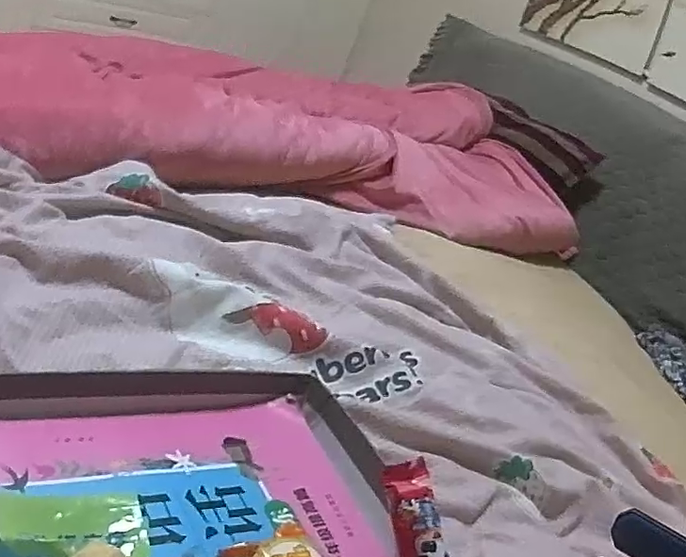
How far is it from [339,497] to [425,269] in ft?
1.298

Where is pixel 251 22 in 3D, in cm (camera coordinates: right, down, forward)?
(-36.6, -128.4, 267.6)

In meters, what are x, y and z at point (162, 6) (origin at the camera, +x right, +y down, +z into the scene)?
(-0.723, -1.299, 2.408)

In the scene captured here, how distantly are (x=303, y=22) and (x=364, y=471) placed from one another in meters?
2.854

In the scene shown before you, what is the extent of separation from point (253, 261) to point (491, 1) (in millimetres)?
2274

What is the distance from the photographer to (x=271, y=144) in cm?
88.4

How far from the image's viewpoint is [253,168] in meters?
0.851

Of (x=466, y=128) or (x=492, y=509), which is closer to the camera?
(x=492, y=509)

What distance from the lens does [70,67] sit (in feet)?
2.574

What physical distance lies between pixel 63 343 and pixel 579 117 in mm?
1827

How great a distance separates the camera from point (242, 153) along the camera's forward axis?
2.714ft

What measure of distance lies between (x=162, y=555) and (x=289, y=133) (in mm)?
769

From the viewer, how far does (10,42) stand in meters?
0.976

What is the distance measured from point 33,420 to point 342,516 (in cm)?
20.0

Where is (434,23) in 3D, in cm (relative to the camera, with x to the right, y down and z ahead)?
(49.3, -121.6, 256.9)

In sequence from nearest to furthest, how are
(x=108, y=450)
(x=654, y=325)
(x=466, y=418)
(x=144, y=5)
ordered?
(x=108, y=450)
(x=466, y=418)
(x=654, y=325)
(x=144, y=5)

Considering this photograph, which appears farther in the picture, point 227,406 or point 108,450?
point 227,406

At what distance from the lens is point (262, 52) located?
2796mm

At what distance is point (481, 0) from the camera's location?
235.5 cm

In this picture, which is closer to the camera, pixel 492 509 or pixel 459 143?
pixel 492 509

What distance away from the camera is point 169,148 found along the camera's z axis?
0.725 metres

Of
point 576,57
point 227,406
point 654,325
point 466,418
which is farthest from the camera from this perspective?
point 576,57

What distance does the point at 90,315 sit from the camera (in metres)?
0.407
